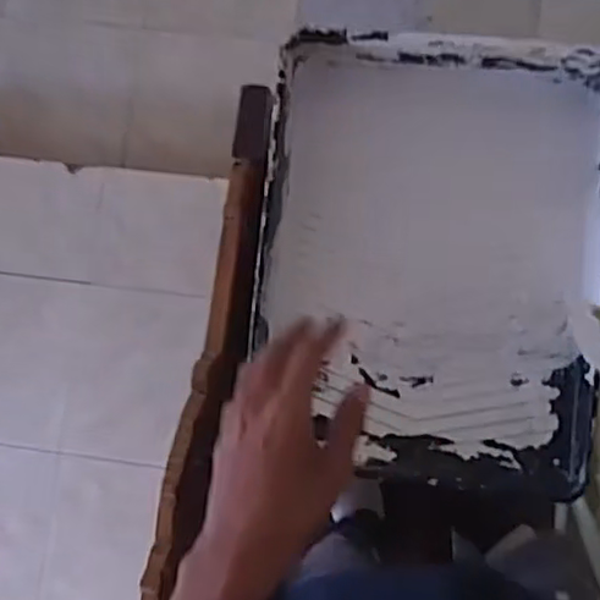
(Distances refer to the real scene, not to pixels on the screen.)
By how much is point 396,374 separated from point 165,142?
1.446 m

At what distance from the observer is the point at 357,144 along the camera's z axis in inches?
26.66

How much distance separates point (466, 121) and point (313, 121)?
132mm

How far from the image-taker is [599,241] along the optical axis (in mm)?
592

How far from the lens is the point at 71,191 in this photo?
70.75 inches

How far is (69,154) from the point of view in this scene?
1966mm

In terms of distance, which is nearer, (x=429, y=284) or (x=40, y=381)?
(x=429, y=284)

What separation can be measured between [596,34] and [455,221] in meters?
1.333

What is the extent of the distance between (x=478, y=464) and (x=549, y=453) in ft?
0.188

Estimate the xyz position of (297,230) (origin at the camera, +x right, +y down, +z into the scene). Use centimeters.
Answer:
(-0.2, -6.0, 66.6)

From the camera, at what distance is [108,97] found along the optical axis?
1988mm

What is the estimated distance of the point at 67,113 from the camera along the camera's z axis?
2017 mm

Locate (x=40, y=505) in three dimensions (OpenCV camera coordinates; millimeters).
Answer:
(-590, 468, 1764)

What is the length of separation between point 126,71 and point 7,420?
918mm

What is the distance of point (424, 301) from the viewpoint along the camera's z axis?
653 mm

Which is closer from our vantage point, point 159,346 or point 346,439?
point 346,439

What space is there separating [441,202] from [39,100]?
5.457 ft

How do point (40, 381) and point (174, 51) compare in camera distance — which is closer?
point (40, 381)

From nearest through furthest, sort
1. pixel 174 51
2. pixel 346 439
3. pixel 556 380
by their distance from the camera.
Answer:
pixel 346 439 → pixel 556 380 → pixel 174 51

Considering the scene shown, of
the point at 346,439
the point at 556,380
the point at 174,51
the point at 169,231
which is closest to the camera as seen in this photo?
the point at 346,439

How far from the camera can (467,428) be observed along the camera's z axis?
2.059 feet

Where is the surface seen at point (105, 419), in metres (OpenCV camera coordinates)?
(-0.448, 0.276, 1.785)

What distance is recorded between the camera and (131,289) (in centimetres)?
178.5
